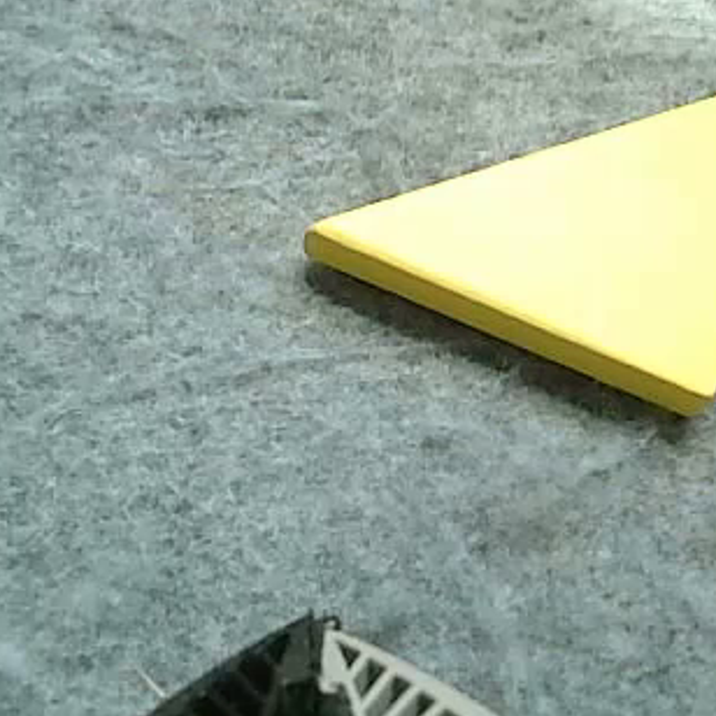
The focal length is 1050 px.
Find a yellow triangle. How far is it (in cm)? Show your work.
Location: (603, 252)
Edges: (556, 148), (632, 392)
Apparent size = √((632 - 556)² + (392 - 148)²) = 256 px
Actual size ≈ 4.2 cm
Depth = focal length · actual size / apparent size = 1050 · 4.2 / 256 = 17.2 cm
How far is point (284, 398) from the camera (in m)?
0.163
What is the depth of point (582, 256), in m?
0.165
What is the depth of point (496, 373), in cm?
16.8
